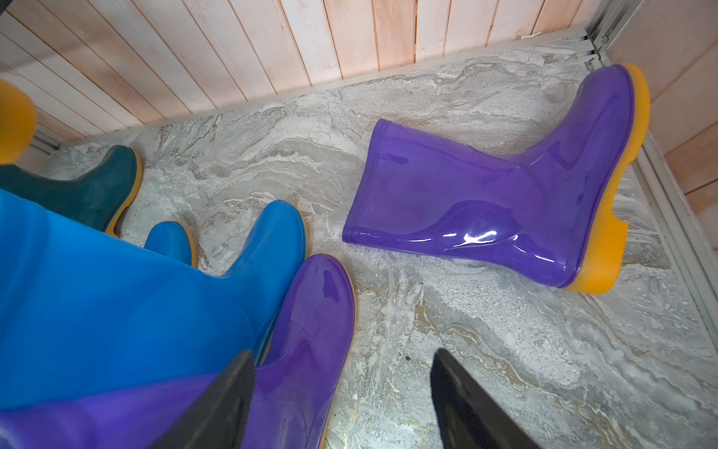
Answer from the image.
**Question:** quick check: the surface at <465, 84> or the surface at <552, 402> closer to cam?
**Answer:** the surface at <552, 402>

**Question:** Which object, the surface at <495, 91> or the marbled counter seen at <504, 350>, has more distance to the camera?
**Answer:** the surface at <495, 91>

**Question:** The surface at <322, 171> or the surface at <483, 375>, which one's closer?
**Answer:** the surface at <483, 375>

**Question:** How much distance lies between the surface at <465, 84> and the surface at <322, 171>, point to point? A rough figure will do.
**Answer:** roughly 26 centimetres

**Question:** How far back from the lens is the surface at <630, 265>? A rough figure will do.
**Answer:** roughly 27 centimetres

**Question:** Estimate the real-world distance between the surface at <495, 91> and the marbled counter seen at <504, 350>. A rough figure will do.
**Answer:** roughly 34 centimetres

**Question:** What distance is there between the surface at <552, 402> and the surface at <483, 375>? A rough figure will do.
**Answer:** roughly 6 centimetres

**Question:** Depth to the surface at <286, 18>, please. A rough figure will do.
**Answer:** roughly 40 centimetres

